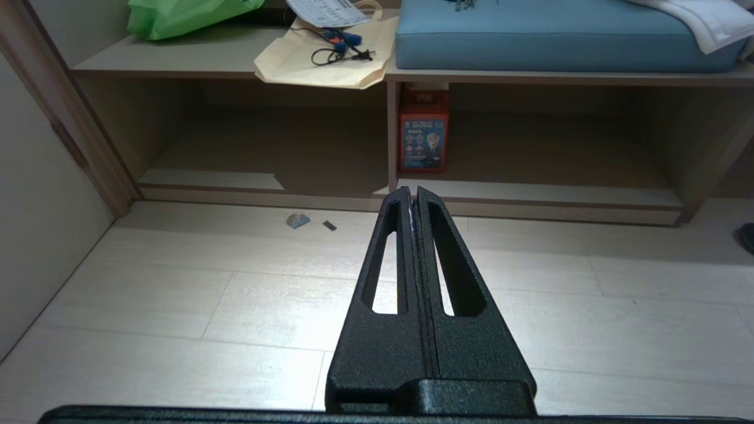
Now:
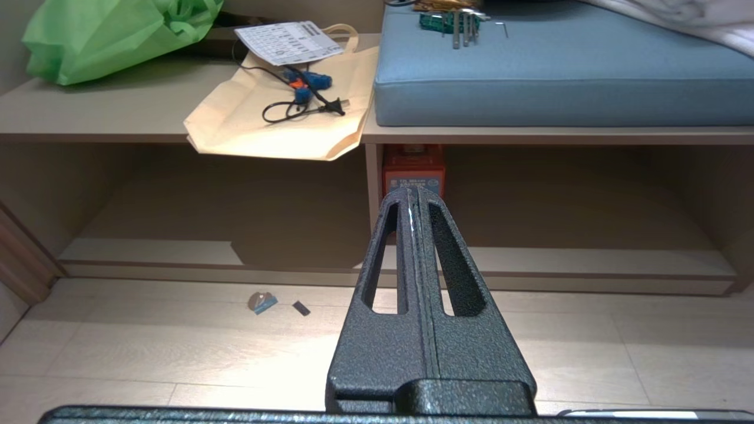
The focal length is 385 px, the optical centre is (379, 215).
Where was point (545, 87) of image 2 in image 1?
[522, 38]
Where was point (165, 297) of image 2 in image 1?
[220, 215]
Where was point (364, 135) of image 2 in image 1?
[387, 74]
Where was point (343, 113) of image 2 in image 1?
[371, 59]
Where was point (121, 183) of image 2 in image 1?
[181, 130]
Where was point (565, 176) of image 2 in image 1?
[552, 133]
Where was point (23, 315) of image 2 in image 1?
[112, 224]
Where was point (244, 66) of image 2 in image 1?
[292, 28]
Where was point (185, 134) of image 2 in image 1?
[253, 71]
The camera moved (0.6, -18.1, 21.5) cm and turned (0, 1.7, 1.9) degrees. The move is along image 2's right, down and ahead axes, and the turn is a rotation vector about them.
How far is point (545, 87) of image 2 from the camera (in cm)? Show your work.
Same point in image 1: (522, 38)
Lens distortion: small
Without the rotation = (522, 38) rotated by (0, -1.7, -1.9) degrees = (503, 35)
Disparity in y = 35 - 87 = -52 px
Pixels from centre = 35 - 215 = -180 px
Depth = (focal length * move down - pixels from centre * move ahead) / disparity = (385 * (-18.1) - (-180) * 21.5) / (-52) = (-6968.5 - (-3870)) / (-52) = -3098.5 / (-52) = 59.6 cm
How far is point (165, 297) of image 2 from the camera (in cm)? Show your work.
Same point in image 1: (220, 215)
Lens distortion: small
Without the rotation = (220, 215) rotated by (0, -1.7, -1.9) degrees = (207, 221)
Disparity in y = 221 - 297 = -76 px
Pixels from centre = 221 - 215 = 6 px
Depth = (focal length * move down - pixels from centre * move ahead) / disparity = (385 * (-18.1) - 6 * 21.5) / (-76) = (-6968.5 - 129) / (-76) = -7097.5 / (-76) = 93.4 cm
